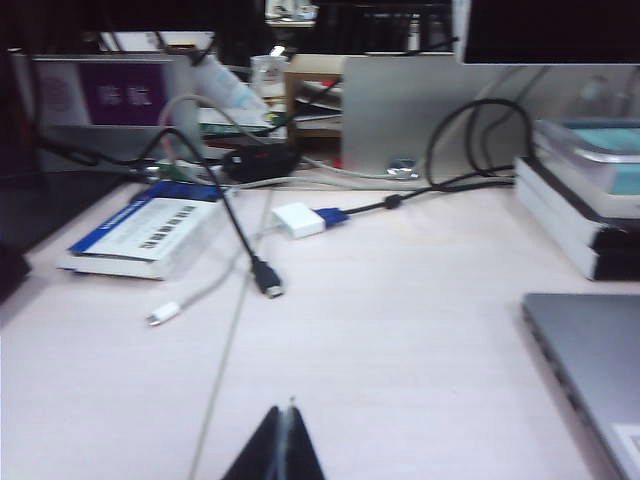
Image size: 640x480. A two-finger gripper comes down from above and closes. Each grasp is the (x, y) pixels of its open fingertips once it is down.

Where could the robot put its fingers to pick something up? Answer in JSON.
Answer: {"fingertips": [[267, 214], [314, 239]]}

